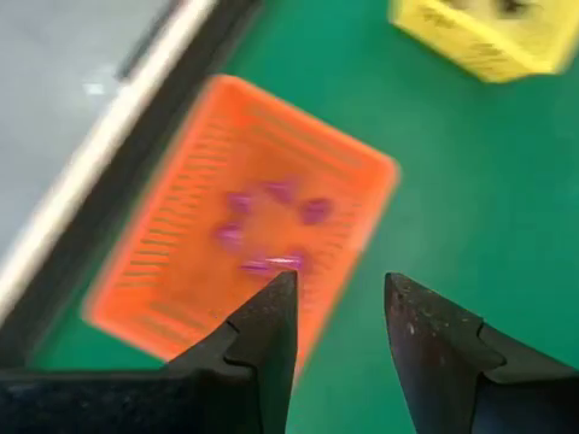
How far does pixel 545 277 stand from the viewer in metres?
0.271

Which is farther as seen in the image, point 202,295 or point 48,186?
point 48,186

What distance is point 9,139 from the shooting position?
1.085 meters

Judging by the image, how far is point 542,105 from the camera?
0.279 metres

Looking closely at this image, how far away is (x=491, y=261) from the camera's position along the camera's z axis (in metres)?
0.271

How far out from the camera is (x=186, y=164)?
0.719ft

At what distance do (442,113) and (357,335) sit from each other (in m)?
0.169

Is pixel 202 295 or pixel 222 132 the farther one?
pixel 202 295

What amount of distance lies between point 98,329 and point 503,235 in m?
0.288

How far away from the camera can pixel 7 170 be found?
3.536ft

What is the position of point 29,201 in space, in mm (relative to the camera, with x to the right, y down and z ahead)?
(-691, -40, 1065)

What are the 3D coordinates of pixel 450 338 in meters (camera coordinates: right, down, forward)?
(0.028, 0.021, 0.067)

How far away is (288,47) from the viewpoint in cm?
27.8

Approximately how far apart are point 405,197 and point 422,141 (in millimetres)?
42

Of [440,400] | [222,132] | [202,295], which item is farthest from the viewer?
[202,295]

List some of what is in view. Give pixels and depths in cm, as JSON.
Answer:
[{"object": "orange basket", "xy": [234, 229], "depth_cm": 26.4}]

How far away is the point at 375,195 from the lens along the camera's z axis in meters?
0.221

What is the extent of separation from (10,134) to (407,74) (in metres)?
1.172
